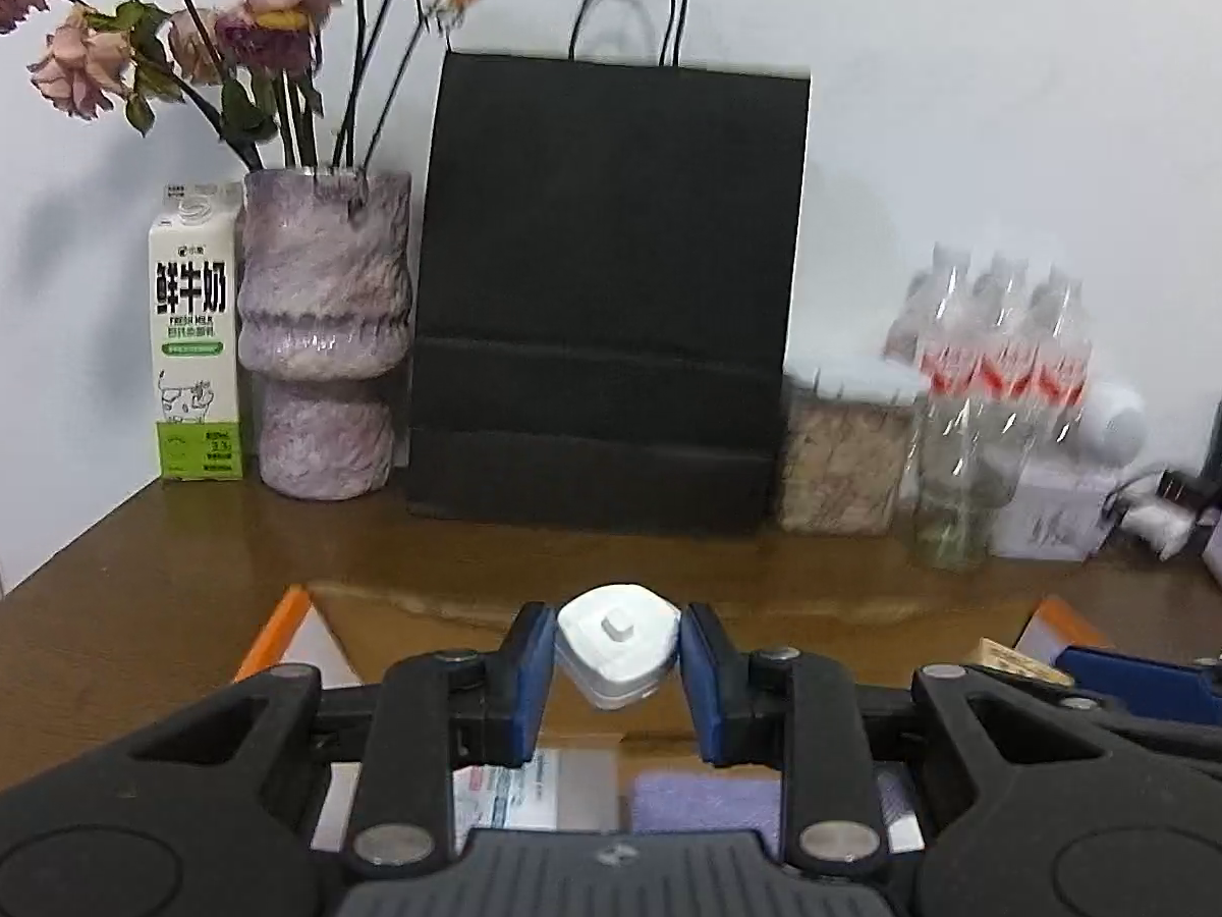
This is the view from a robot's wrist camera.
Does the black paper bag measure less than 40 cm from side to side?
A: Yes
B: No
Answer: A
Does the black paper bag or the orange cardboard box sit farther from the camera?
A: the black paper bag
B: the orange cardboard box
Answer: A
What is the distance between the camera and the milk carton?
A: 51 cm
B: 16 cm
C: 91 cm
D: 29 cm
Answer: A
